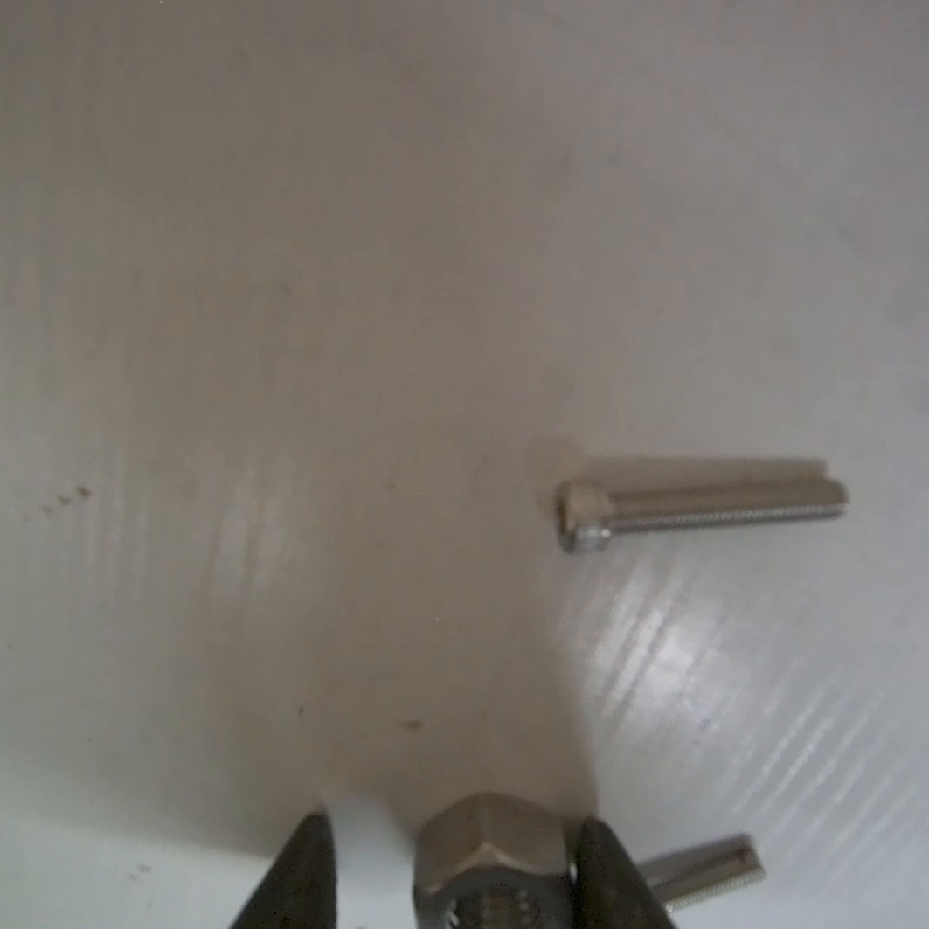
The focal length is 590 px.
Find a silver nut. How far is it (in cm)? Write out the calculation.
Location: (490, 868)
Edges: (414, 885), (571, 885)
Apparent span = 571 - 414 = 157 px
Actual span: about 2.3 cm
Distance from the camera = focal length * actual span / apparent span = 590 * 2.3 / 157 = 8.6 cm
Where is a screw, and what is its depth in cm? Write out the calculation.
Location: (595, 511)
Edges: (558, 515), (840, 514)
Apparent span = sqrt((840 - 558)^2 + (515 - 514)^2) = 282 px
Actual span: about 3.6 cm
Distance from the camera = focal length * actual span / apparent span = 590 * 3.6 / 282 = 7.5 cm
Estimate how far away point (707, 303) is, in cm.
6.6
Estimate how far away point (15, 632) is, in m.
0.081
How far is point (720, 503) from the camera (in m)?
0.073
